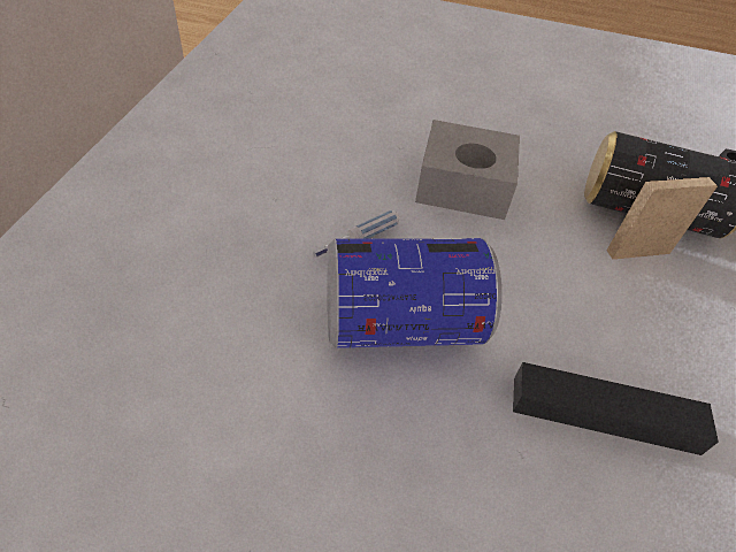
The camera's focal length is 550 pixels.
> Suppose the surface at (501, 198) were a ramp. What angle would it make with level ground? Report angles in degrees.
90°.
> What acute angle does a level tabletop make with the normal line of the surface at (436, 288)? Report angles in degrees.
55°.
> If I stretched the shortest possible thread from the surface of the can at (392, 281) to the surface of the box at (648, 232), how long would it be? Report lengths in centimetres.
13.6 centimeters.
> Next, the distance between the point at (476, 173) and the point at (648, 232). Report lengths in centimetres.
14.7 centimeters.
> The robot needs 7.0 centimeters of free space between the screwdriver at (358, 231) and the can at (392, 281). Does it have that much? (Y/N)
N.
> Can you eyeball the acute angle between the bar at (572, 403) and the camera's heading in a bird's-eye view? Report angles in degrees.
82°.
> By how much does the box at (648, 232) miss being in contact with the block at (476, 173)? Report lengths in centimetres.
8.9 centimeters.
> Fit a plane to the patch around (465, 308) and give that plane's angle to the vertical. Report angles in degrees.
33°.
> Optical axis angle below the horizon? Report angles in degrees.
49°.
